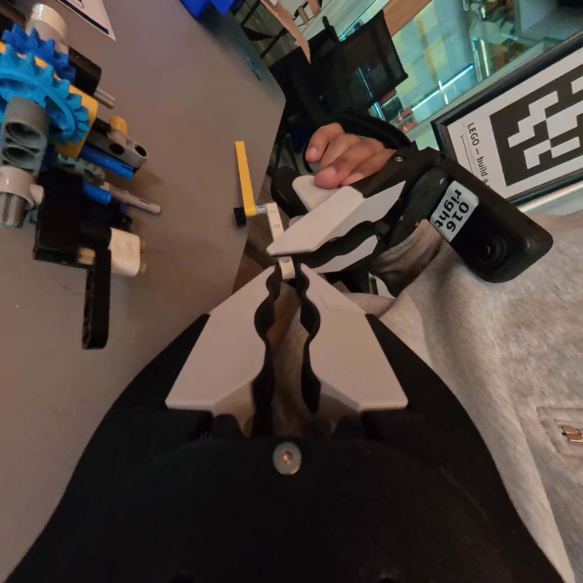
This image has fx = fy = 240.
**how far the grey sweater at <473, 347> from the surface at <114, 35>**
The actual distance between the grey sweater at <473, 347> and the surface at <114, 35> is close to 321 mm.

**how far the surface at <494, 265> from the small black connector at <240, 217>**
The actual distance between the surface at <494, 265> and the small black connector at <240, 217> is close to 191 mm.

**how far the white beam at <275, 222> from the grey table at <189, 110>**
The actual distance between the white beam at <275, 222> and the grey table at <189, 110> is close to 128 mm.

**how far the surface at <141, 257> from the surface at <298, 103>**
The actual distance between the surface at <141, 257> and the surface at <298, 103> is close to 2102 mm.

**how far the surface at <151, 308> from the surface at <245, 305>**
The actual distance between the surface at <151, 308> and the surface at <245, 305> is close to 53 mm.

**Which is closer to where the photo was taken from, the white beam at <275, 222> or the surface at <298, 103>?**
Of the white beam at <275, 222> and the surface at <298, 103>, the one in front from the camera's view is the white beam at <275, 222>.

